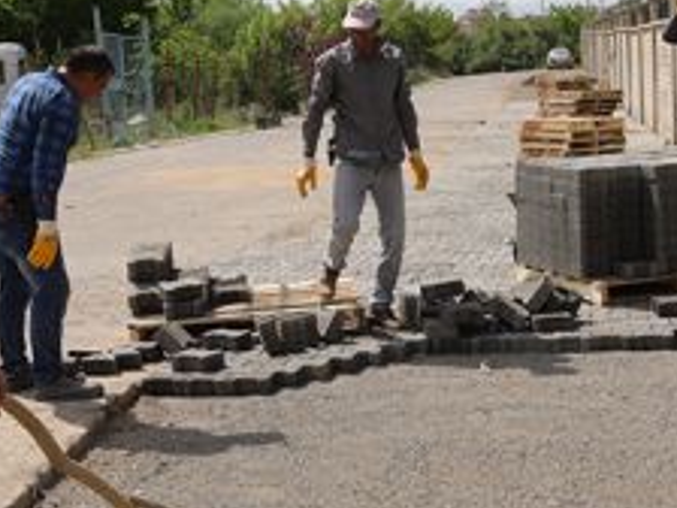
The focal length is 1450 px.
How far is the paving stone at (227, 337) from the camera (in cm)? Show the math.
Edge pixels: (200, 337), (255, 341)
Physical size ≈ 31.2 cm
Size in the image = √((255 - 200)² + (341 - 337)²) = 55 px
Distance from the camera = focal length × physical size / size in the image = 1450 × 31.2 / 55 = 822.5 cm
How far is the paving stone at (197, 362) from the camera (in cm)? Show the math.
Edge pixels: (169, 361), (225, 361)
Physical size ≈ 29.3 cm
Size in the image = 225 - 169 = 56 px
Distance from the camera = focal length × physical size / size in the image = 1450 × 29.3 / 56 = 758.7 cm
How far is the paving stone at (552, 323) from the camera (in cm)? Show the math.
Edge pixels: (530, 323), (579, 321)
Physical size ≈ 28.2 cm
Size in the image = √((579 - 530)² + (323 - 321)²) = 49 px
Distance from the camera = focal length × physical size / size in the image = 1450 × 28.2 / 49 = 834.5 cm
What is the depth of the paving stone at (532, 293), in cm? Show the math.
Edge pixels: (514, 291), (556, 291)
Physical size ≈ 24.6 cm
Size in the image = 556 - 514 = 42 px
Distance from the camera = focal length × physical size / size in the image = 1450 × 24.6 / 42 = 849.3 cm
